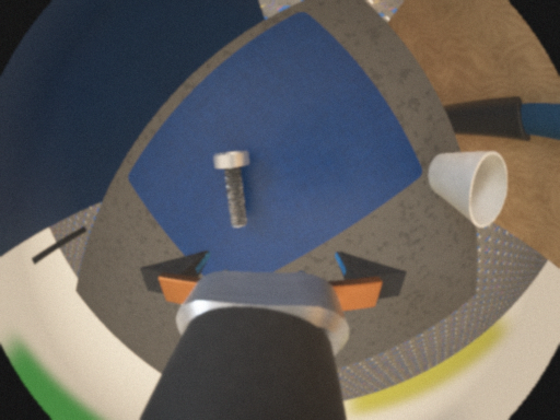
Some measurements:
The image puts the bolt seen at [234, 184] at a depth of 198 mm.
The image puts the spot at [133, 305] at a depth of 362 mm.
The image puts the cup seen at [459, 182] at a depth of 127 mm.
